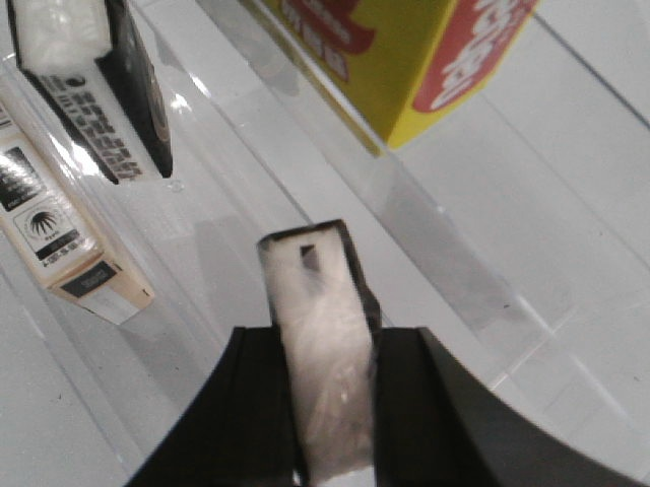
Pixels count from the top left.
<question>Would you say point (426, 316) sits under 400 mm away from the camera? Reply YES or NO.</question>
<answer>YES</answer>
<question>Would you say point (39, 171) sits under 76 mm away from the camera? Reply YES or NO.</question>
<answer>NO</answer>
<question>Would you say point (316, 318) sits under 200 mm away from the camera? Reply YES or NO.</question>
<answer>YES</answer>
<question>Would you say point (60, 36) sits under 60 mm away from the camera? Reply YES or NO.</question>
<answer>NO</answer>
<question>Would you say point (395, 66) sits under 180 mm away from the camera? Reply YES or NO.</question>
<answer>YES</answer>
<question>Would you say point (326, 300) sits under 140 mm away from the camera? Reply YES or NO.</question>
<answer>YES</answer>
